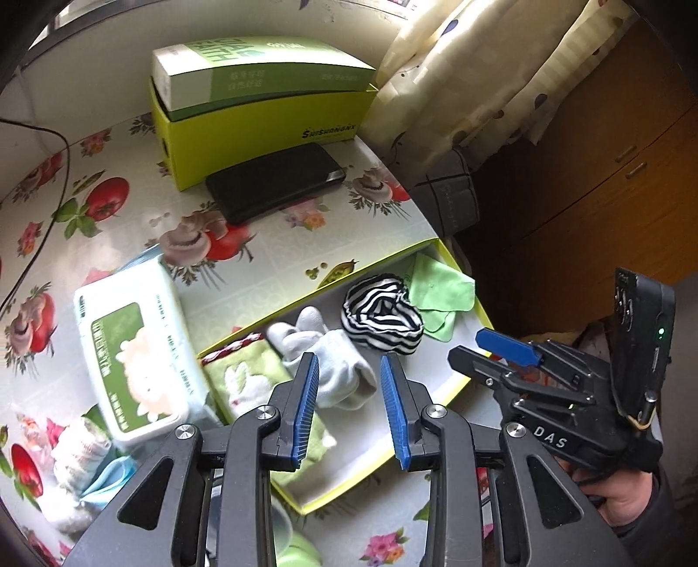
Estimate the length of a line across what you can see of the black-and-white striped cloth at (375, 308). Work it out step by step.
True span ≈ 7.9 cm
Edge pixels: (361, 281), (398, 354)
Span in the image = √((398 − 361)² + (354 − 281)²) = 82 px
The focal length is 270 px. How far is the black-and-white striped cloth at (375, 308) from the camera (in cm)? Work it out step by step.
Depth = focal length × true span ÷ span in the image = 270 × 7.9 ÷ 82 = 26.0 cm
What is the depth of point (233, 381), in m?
0.167
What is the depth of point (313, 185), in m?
0.300
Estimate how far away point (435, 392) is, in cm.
26.8
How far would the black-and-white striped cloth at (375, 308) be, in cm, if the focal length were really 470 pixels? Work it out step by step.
Depth = focal length × true span ÷ span in the image = 470 × 7.9 ÷ 82 = 45.3 cm
